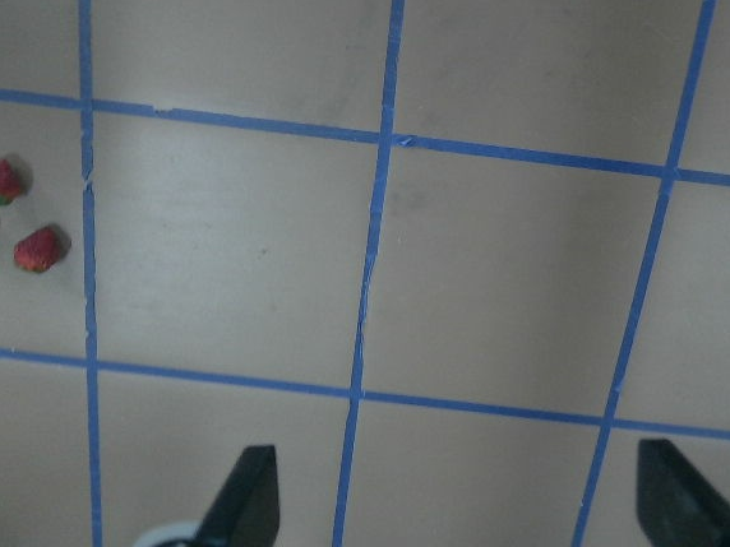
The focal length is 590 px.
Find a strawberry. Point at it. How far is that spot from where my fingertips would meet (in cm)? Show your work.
Where the fingertips would meet: at (453, 456), depth ≈ 16.0 cm
Strawberry: at (37, 253), depth ≈ 48.2 cm
Ahead = object depth − fingertip depth = 48.2 − 16.0 = 32.2 cm
Right of the fingertips ≈ -31.5 cm
Down from the fingertips ≈ -5.0 cm
Straight-line distance = √(ahead² + right² + down²) = √(32.2² + (-31.5)² + (-5.0)²) = 45.3 cm
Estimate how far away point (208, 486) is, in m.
0.566
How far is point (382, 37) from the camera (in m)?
0.460
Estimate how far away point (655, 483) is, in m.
0.134
